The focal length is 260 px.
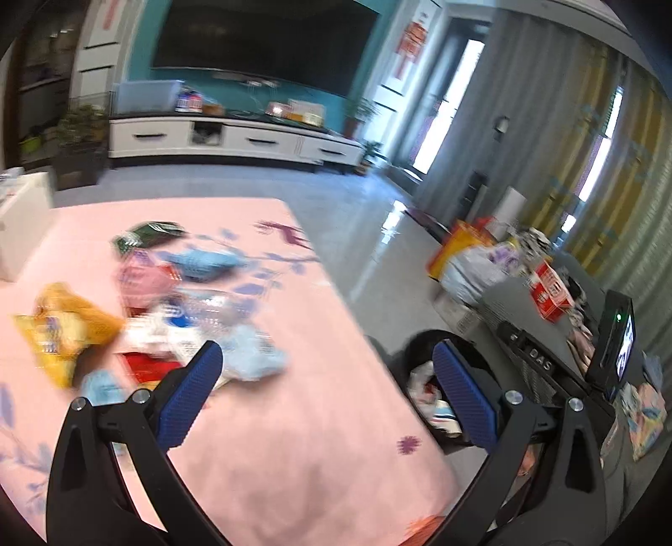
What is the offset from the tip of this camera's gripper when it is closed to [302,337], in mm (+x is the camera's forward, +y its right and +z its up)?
(214, -33, -55)

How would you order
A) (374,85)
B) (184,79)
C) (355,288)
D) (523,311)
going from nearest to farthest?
(523,311) → (355,288) → (184,79) → (374,85)

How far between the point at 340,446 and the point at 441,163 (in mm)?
2350

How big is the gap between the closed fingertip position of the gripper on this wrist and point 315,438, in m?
0.186

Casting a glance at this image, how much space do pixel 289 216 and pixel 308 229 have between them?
0.785 metres

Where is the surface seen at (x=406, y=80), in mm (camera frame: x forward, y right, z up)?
(2004, 806, 1932)

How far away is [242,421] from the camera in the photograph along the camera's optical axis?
0.231 meters

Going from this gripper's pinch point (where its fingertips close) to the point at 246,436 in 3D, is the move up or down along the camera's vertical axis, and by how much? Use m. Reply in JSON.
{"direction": "down", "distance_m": 0.137}

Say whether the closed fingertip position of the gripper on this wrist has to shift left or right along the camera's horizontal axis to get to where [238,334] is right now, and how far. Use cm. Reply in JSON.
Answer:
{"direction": "left", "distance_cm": 9.1}

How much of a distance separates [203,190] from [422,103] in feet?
7.908

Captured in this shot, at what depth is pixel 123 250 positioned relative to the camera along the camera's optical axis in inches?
12.29

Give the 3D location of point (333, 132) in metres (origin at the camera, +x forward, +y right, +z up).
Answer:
(2.018, 0.057, 1.198)

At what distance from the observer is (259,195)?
4.885 ft

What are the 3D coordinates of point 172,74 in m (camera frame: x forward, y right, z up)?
(1.198, -1.112, 1.417)

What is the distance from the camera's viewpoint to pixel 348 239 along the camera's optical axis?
141.5cm

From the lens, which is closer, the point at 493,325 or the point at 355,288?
the point at 493,325

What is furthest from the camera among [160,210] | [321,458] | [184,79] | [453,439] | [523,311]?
[184,79]

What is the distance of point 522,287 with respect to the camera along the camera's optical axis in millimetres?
764

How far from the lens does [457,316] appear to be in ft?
3.461

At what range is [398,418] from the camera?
283 mm

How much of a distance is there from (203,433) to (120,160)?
194.1cm

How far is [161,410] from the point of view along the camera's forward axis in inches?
2.39

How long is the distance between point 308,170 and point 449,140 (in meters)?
1.292

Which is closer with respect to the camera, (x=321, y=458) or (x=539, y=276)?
(x=321, y=458)

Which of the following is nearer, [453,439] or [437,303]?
[453,439]

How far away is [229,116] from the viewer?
1.474 m
